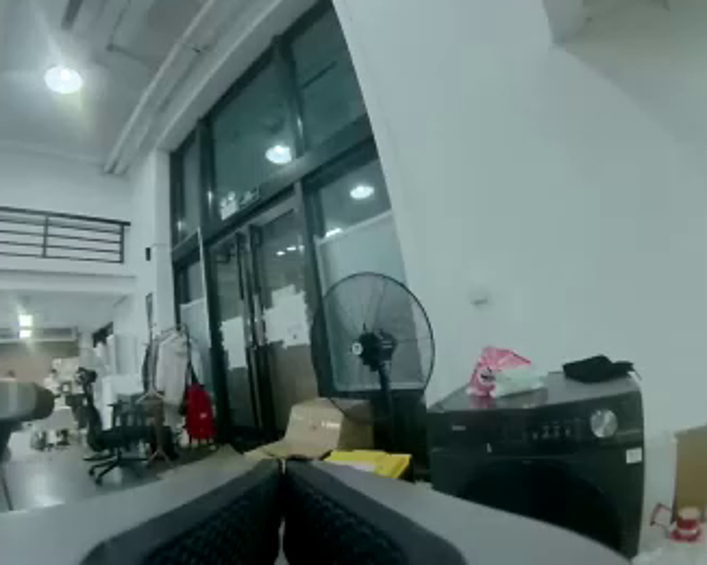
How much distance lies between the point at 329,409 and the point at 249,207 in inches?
87.10

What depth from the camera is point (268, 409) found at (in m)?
2.950

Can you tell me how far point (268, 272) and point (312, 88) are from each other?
77.59 inches

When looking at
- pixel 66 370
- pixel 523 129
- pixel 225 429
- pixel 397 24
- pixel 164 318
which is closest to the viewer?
pixel 523 129

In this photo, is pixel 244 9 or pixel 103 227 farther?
pixel 103 227

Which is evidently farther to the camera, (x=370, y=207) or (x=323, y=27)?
(x=323, y=27)

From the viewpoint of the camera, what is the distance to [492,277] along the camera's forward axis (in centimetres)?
163.7

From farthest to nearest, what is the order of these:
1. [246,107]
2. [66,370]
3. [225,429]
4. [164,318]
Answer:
[66,370]
[164,318]
[246,107]
[225,429]

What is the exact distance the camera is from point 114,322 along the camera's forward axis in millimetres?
5278

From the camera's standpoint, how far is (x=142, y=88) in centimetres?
396.7

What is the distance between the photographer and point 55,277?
3.803m

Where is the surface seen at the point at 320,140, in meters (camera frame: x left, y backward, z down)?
(0.278, -2.943, -1.349)

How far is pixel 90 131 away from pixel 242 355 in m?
4.834

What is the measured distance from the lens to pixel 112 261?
4552mm

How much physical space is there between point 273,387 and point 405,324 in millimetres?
1741

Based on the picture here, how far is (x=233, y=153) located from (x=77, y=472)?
4245 millimetres

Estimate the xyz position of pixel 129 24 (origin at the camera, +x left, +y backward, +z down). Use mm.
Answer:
(2728, -2953, -3431)

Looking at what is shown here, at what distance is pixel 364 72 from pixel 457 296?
1.689 meters

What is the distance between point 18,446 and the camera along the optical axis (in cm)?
325.0

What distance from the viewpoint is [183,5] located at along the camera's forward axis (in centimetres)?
304.2

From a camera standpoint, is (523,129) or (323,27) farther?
(323,27)

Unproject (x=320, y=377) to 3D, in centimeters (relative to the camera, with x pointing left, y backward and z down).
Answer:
(24.3, -248.6, 74.1)

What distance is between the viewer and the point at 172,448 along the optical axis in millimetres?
2794
